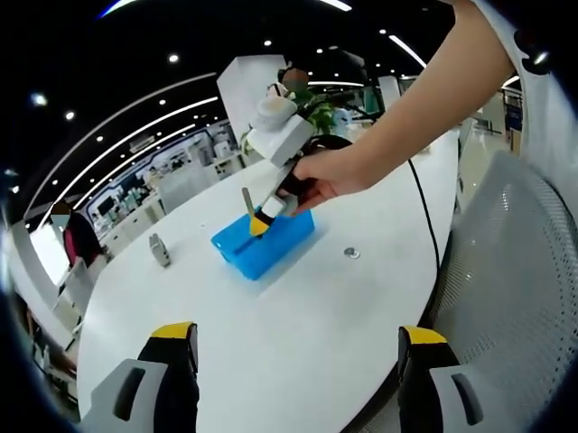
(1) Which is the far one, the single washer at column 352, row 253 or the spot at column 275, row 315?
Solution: The single washer at column 352, row 253.
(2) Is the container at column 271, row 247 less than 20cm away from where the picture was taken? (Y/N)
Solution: N.
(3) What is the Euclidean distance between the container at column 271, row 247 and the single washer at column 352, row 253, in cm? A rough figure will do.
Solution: 13cm.
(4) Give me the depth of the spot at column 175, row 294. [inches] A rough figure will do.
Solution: 12in.
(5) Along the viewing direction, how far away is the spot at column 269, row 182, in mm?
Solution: 714mm.
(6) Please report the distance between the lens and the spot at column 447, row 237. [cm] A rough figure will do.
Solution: 24cm.
